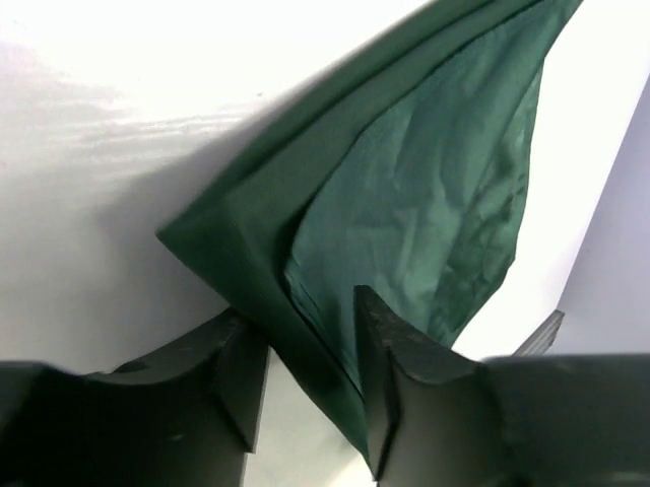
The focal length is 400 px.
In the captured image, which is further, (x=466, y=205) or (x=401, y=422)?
(x=466, y=205)

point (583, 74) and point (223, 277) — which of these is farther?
point (583, 74)

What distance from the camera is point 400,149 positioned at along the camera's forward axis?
0.162 metres

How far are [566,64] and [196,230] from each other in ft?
0.943

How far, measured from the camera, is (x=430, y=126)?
171 millimetres

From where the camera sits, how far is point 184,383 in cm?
6.4

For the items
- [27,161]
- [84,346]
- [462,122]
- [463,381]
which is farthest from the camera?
[462,122]

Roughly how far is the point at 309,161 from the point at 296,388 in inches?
4.69

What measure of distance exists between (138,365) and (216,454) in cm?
2.4

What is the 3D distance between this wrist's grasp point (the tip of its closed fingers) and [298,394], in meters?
0.077

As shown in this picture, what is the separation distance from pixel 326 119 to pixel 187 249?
0.199 ft

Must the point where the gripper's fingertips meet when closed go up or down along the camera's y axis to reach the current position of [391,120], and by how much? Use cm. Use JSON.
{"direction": "up", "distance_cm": 6.6}

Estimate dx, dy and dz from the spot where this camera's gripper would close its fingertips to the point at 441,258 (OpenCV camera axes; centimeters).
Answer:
(6.6, -1.1, 6.1)

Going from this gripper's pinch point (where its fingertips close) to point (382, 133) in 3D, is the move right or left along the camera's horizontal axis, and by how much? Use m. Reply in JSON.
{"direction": "right", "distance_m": 0.027}

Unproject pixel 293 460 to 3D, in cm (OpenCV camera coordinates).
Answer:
(-2.0, 12.0, 22.4)

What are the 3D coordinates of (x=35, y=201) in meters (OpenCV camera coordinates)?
(-0.067, -0.011, 0.091)

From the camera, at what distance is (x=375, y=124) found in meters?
0.146

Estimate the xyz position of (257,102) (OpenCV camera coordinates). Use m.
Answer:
(-0.021, -0.045, 0.121)

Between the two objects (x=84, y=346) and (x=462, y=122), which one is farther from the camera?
(x=462, y=122)

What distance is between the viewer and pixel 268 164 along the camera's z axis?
12.1 cm

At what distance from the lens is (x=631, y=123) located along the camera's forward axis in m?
0.512

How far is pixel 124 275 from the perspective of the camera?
112mm

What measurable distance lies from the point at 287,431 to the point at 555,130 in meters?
0.296

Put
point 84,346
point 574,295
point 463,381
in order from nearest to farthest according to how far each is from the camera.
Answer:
point 463,381 → point 84,346 → point 574,295

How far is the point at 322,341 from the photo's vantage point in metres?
0.158

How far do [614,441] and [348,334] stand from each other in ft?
0.465

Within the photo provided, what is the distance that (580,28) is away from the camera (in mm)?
268
